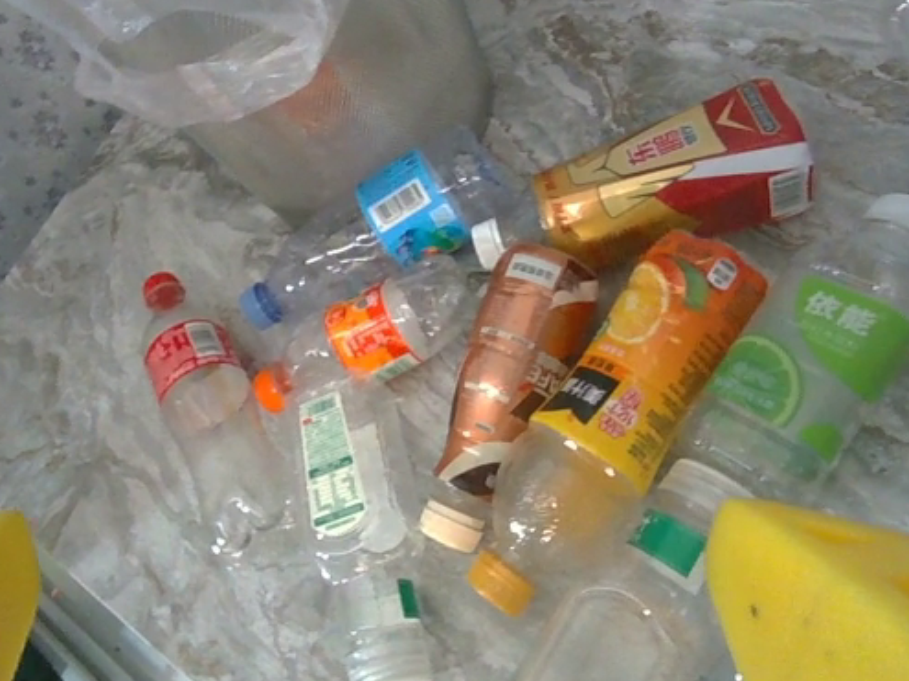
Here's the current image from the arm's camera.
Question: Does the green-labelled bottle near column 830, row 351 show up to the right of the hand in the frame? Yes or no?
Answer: yes

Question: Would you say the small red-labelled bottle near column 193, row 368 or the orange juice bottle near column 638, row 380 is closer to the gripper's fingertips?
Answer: the orange juice bottle

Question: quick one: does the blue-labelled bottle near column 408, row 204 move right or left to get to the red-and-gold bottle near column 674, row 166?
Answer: right

